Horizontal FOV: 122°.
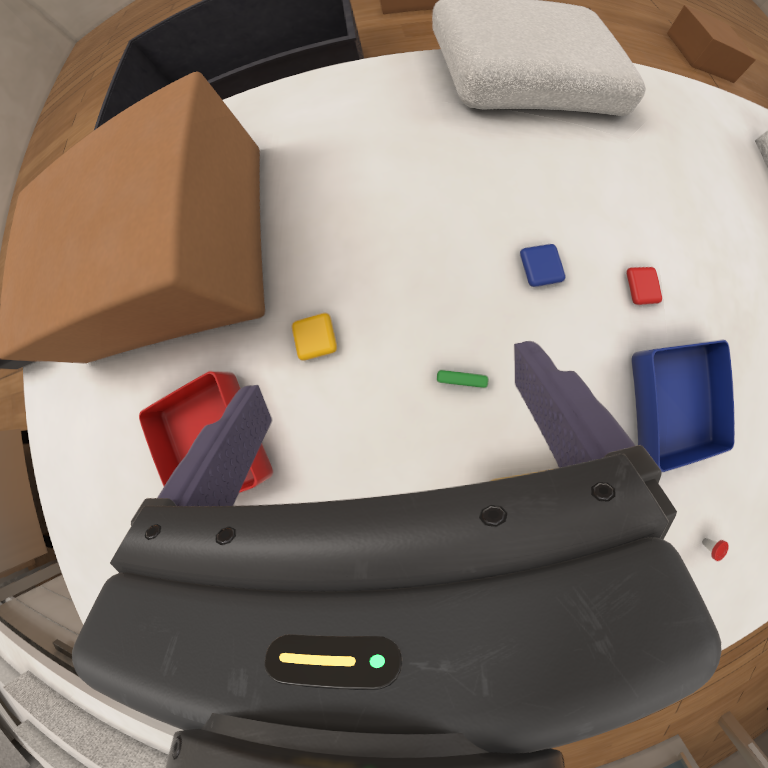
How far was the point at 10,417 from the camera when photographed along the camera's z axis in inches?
59.40

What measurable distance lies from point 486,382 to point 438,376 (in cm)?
5.2

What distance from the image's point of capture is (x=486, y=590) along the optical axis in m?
0.04

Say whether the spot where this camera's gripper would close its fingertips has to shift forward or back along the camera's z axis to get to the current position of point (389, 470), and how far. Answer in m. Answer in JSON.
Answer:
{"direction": "forward", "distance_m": 0.250}

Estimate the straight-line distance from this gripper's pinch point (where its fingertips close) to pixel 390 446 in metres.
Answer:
0.26

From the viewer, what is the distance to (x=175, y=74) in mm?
1074

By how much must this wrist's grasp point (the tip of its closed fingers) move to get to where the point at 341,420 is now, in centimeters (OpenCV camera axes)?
(-4.9, 4.2, 25.6)

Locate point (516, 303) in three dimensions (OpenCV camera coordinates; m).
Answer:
(0.150, -0.091, 0.384)

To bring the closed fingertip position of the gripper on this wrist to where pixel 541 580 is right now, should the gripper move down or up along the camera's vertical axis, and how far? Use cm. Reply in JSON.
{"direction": "down", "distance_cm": 2.8}

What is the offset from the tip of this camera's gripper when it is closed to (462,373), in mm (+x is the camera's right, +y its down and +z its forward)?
(83, -11, 226)

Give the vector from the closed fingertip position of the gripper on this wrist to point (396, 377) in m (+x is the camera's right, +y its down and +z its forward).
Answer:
(0.013, -0.007, 0.248)

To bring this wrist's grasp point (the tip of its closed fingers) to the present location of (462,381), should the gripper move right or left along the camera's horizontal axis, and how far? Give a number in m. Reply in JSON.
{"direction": "right", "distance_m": 0.083}

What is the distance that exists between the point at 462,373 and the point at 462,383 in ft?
0.04

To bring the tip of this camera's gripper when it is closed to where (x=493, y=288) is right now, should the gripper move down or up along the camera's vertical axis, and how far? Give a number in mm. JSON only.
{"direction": "up", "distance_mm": 108}

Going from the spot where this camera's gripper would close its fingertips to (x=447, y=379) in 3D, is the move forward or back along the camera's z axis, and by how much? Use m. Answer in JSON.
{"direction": "forward", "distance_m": 0.227}

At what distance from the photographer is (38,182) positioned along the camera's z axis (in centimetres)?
27.5

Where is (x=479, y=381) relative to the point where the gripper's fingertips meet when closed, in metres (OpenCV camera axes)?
(0.101, -0.003, 0.223)

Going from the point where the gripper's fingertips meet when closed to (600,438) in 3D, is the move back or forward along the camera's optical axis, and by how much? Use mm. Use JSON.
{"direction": "back", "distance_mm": 71}

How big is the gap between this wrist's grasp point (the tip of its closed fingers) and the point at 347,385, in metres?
0.26

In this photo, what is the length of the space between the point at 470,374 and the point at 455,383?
0.02 metres
